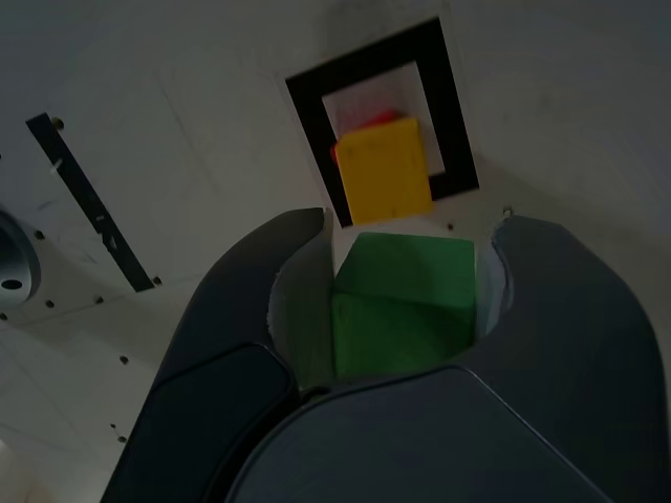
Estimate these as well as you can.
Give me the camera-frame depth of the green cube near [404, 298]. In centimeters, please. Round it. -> 10cm.
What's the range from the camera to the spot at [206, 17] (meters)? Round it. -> 0.25m.
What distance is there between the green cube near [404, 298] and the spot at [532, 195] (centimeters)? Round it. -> 21cm.
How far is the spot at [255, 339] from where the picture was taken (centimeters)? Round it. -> 7cm.
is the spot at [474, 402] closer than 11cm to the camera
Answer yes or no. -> Yes.
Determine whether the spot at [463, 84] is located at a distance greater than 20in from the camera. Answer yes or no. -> No.
